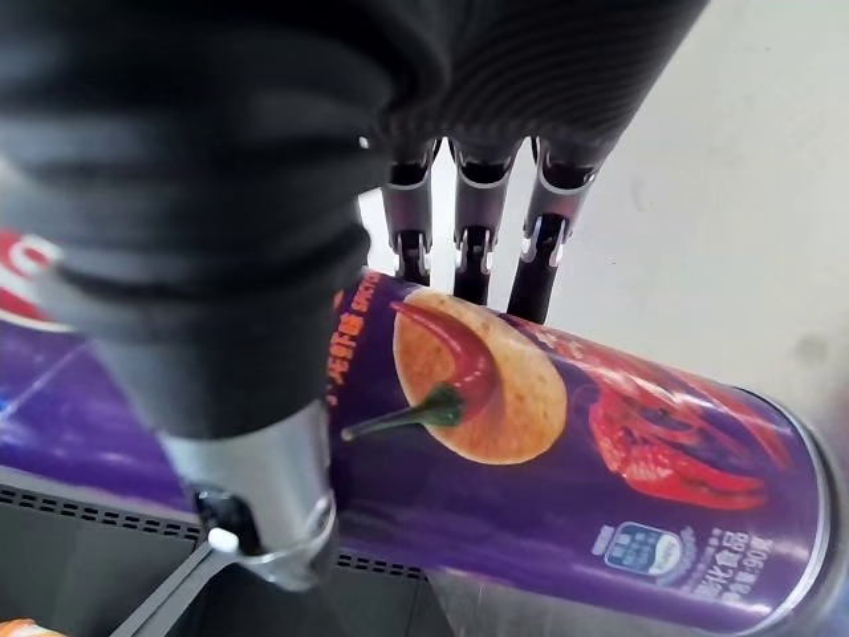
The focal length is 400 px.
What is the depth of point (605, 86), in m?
0.07
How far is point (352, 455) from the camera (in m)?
0.08
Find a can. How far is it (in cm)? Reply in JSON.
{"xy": [520, 454], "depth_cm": 8.8}
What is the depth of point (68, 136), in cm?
3.9
